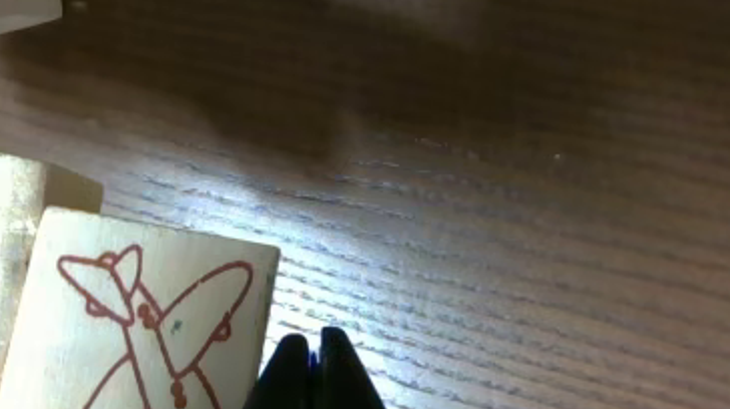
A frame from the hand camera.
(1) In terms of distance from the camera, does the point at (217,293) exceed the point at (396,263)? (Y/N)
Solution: N.
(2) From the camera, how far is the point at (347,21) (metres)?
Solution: 0.13
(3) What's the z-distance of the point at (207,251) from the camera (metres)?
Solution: 0.08
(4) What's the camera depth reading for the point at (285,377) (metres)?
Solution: 0.08
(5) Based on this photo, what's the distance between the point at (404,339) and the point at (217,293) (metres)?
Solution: 0.07
